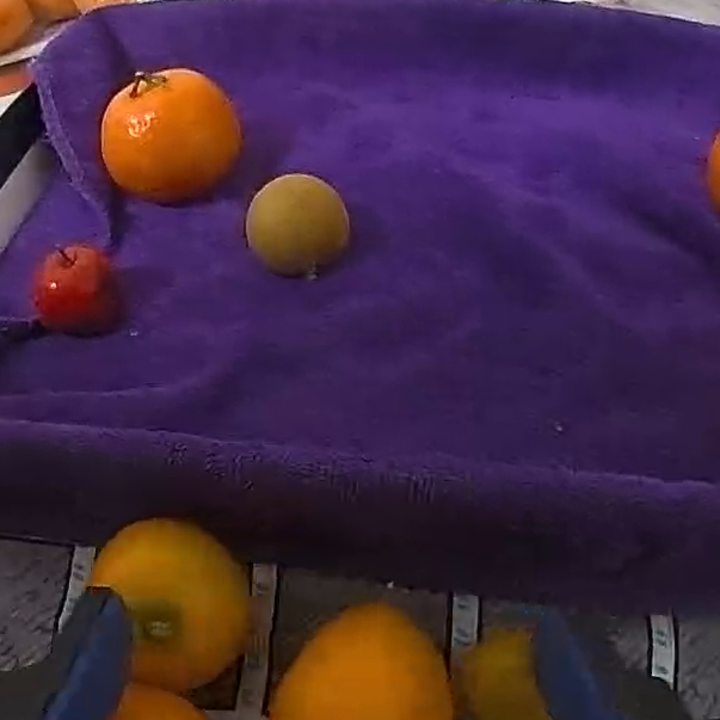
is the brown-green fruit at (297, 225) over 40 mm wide no
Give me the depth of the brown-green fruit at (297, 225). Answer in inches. About 7.3 in.
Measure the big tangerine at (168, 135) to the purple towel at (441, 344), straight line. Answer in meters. They're about 0.101 m apart.
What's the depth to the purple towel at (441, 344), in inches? 7.1 in.
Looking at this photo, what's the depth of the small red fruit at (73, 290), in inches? About 7.1 in from the camera.
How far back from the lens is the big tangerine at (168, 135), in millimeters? About 201 mm from the camera.
